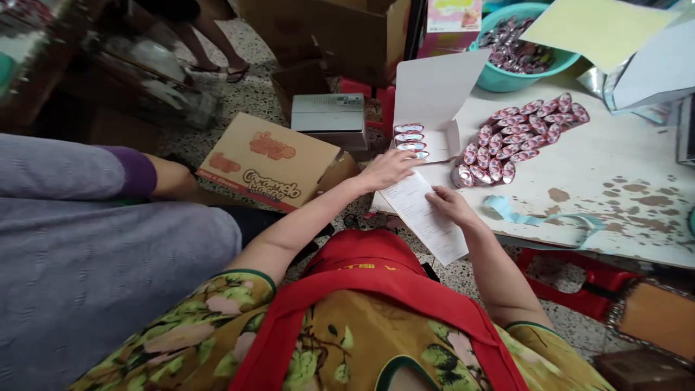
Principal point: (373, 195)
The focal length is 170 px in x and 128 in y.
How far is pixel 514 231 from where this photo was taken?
0.547 metres

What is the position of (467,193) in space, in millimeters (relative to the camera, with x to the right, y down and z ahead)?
(315, -9, 567)

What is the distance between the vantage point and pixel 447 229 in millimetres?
395

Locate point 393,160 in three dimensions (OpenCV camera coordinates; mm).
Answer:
(38, -86, 317)

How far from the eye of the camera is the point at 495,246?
1.027 feet

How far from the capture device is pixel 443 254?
1.293 ft

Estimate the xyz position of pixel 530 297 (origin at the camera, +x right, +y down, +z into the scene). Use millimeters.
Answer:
(255, 219, 274)

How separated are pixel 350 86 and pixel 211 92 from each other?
4.103 feet

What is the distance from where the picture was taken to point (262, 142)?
542 mm

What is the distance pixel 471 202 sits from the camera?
0.567 m

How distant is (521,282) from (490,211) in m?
0.330

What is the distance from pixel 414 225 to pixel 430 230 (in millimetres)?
39

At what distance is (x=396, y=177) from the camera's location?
0.313 meters

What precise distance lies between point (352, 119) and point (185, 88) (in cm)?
134.3

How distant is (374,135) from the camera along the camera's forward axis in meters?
1.215

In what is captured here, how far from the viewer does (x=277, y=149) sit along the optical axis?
0.539m
